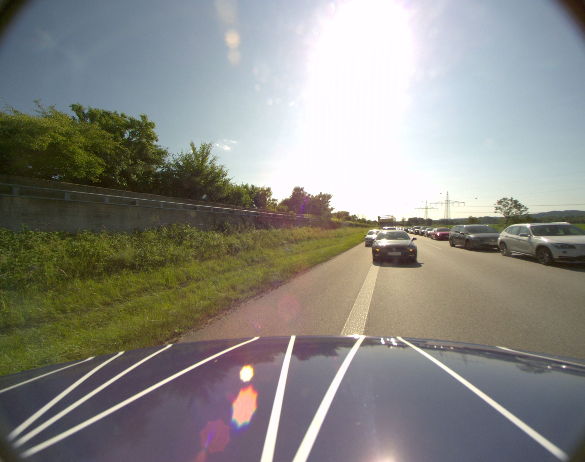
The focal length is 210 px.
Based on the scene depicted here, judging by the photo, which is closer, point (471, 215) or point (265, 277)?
point (265, 277)

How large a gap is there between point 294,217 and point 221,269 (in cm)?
1169

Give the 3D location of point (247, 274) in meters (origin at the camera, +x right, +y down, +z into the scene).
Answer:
(-1.79, 1.61, 8.01)

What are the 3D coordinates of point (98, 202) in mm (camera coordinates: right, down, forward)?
(-5983, -946, 6317)

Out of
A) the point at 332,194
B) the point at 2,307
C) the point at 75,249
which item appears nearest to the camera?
the point at 2,307

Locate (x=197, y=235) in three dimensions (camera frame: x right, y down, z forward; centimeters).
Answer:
(-412, 11, 877)

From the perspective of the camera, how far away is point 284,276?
7324 millimetres

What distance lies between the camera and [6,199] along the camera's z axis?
15.6ft

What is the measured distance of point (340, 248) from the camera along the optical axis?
54.1ft

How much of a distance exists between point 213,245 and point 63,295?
4846 millimetres

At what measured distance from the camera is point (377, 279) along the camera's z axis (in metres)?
7.04

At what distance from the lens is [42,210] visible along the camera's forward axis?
207 inches

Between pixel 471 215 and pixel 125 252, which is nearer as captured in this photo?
pixel 125 252

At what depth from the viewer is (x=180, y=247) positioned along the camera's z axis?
7854 mm

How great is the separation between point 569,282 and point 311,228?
17621 millimetres

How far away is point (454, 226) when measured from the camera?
3148 inches

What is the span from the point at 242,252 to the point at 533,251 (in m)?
12.1

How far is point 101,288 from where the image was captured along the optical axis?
15.6ft

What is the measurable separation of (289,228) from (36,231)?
47.5 feet

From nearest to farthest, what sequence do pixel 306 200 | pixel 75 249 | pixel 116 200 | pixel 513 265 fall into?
1. pixel 75 249
2. pixel 116 200
3. pixel 513 265
4. pixel 306 200

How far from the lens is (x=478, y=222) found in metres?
71.9

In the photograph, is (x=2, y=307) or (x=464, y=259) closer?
(x=2, y=307)

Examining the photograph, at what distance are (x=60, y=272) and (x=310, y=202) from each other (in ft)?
82.5
